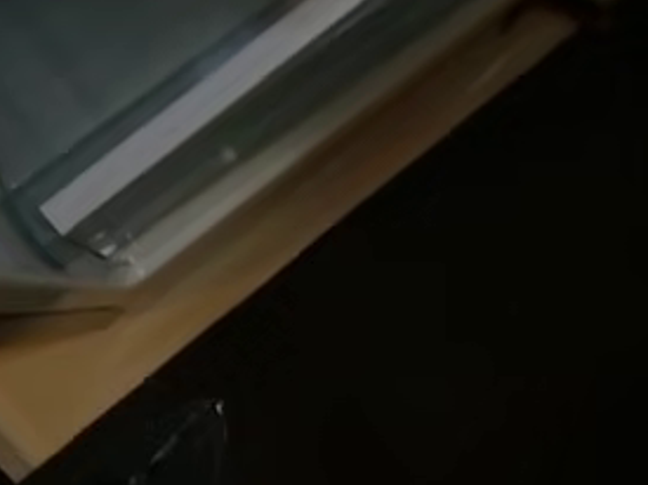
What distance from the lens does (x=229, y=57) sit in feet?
1.170

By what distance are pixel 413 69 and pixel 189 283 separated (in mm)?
207

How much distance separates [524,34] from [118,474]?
2.080 feet

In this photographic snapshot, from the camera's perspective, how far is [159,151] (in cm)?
35.5

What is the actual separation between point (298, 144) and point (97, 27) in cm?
22.5

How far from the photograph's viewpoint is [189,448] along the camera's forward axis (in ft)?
0.332

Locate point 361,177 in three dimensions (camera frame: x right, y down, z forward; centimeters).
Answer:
(2.7, -4.4, 66.7)

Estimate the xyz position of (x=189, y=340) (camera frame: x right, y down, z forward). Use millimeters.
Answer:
(-88, 66, 658)

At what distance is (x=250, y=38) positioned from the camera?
0.357 meters

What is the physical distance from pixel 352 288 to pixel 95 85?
12.85 inches

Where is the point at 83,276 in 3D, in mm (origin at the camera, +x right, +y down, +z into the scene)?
(-103, 16, 435)

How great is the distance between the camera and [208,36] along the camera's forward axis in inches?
14.08

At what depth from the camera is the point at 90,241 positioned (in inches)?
15.33

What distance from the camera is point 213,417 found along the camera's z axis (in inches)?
4.31

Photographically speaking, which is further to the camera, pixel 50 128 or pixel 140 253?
pixel 140 253

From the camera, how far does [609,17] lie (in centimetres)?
68.1

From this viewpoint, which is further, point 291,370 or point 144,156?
point 291,370

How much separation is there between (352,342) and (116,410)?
0.162 m

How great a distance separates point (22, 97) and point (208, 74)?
2.67 inches

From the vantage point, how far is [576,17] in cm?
68.0

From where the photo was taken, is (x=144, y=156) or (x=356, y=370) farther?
(x=356, y=370)
